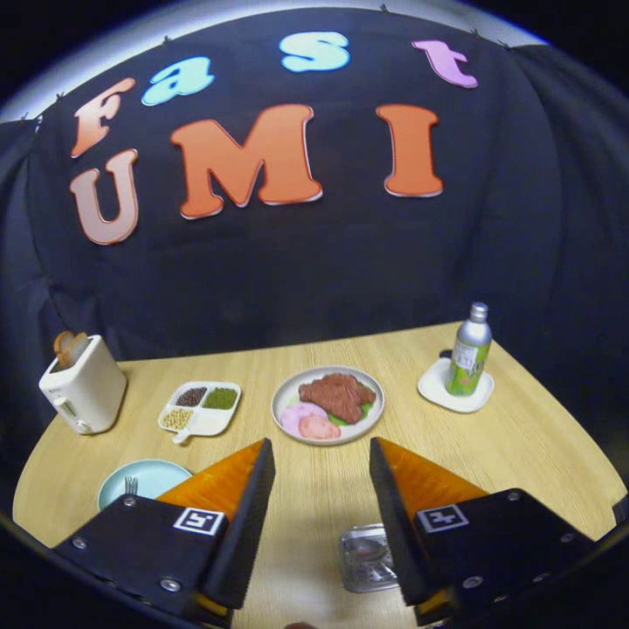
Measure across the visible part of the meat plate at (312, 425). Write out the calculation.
Real size ~ 21.5 cm
Opposite edges: (271, 411), (384, 399)
Size in pixels = sqrt((384 - 271)**2 + (411 - 399)**2) = 114 px
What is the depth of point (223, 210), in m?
0.63
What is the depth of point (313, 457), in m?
0.42
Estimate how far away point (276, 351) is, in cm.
77.2
